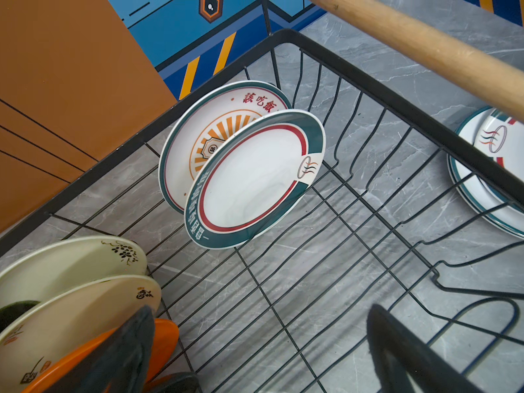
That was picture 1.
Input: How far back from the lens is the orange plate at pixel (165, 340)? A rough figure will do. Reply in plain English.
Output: From the viewpoint of this photo, the orange plate at pixel (165, 340) is 10 inches away.
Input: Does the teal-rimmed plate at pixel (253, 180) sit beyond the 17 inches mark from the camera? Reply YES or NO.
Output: NO
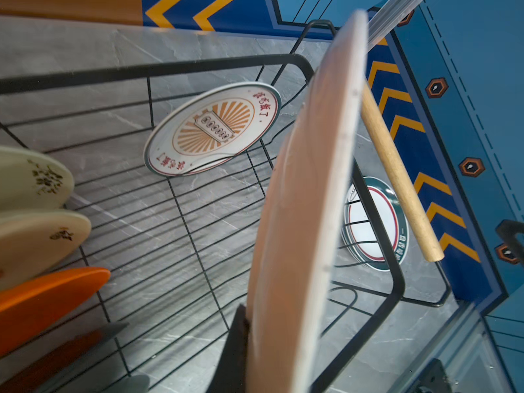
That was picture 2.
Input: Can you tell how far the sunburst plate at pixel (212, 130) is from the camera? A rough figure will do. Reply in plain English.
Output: The image puts the sunburst plate at pixel (212, 130) at a depth of 11 inches.
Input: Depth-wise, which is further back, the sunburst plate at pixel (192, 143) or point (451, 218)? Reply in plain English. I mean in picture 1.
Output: Comparing the sunburst plate at pixel (192, 143) with point (451, 218), the object at greater depth is point (451, 218).
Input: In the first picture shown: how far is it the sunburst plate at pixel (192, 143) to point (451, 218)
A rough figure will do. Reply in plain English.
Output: The sunburst plate at pixel (192, 143) and point (451, 218) sit about 13 inches from each other.
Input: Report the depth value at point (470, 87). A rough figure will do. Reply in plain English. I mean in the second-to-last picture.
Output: The camera's distance to point (470, 87) comes out to 5 inches.
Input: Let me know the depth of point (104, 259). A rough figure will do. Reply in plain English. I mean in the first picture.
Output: The distance between the lens and point (104, 259) is 11 inches.
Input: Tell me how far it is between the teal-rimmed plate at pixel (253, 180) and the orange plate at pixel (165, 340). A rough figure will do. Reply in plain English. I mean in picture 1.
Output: The actual distance between the teal-rimmed plate at pixel (253, 180) and the orange plate at pixel (165, 340) is close to 8 inches.
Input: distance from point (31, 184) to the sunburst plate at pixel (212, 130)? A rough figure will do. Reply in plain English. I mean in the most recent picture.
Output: distance from point (31, 184) to the sunburst plate at pixel (212, 130) is roughly 8 inches
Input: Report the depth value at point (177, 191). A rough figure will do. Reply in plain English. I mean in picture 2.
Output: From where the picture was taken, point (177, 191) is about 13 inches away.
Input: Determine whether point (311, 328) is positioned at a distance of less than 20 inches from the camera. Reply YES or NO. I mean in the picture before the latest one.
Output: YES
